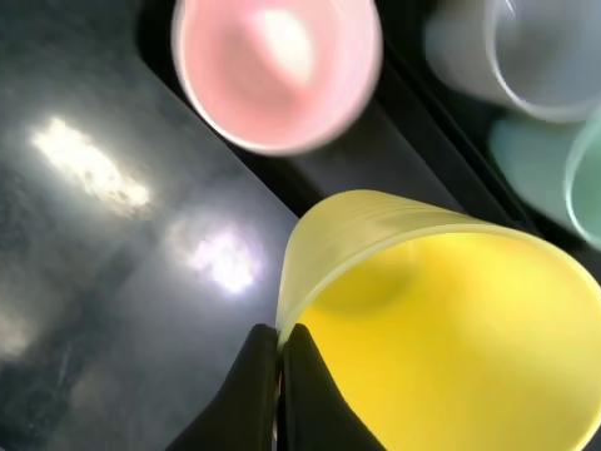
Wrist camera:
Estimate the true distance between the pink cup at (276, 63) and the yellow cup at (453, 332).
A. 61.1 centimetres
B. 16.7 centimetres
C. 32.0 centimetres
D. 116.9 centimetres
B
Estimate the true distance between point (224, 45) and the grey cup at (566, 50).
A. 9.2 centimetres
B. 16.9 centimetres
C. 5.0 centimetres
B
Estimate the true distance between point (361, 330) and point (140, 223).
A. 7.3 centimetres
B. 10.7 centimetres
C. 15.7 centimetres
C
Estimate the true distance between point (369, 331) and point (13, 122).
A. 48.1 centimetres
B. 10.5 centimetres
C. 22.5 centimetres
C
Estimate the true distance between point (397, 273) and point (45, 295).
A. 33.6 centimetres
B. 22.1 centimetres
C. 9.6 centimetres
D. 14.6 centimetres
B
